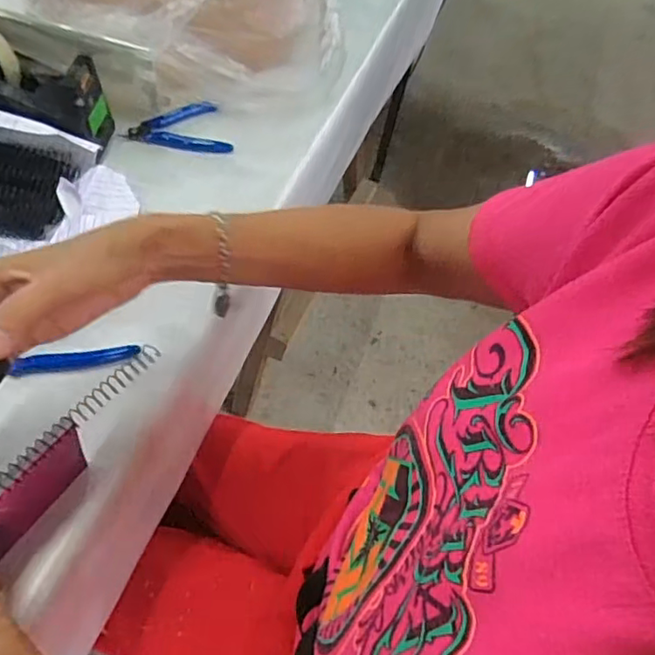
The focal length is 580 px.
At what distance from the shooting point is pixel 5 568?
0.381 m

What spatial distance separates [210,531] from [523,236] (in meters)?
0.494

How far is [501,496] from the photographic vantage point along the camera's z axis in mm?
267

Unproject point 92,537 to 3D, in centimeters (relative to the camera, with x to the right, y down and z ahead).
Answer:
(-17.6, 15.7, 43.6)

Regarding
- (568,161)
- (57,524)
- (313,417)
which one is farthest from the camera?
(568,161)

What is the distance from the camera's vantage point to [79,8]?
1.843 feet

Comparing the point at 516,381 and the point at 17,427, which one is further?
the point at 17,427

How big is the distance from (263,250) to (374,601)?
238 mm

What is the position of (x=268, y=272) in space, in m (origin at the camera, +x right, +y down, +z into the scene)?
(-0.044, -0.040, 0.431)

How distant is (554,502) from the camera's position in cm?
23.3

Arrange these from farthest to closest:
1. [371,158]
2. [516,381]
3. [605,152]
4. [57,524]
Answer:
[605,152], [371,158], [57,524], [516,381]

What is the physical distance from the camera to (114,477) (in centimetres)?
44.7

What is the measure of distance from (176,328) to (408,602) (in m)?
0.312

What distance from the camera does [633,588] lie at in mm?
188

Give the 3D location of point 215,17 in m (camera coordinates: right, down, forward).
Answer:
(-0.110, -0.305, 0.573)

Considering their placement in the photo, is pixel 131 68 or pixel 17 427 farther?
pixel 131 68

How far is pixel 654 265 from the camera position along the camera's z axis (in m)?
0.256

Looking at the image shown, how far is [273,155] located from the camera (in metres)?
0.654

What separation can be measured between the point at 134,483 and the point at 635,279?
399 millimetres

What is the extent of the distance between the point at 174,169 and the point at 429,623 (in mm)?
513

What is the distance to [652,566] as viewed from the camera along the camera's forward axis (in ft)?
0.609

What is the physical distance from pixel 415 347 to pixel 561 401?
44.53 inches

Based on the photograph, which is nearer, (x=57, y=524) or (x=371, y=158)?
(x=57, y=524)
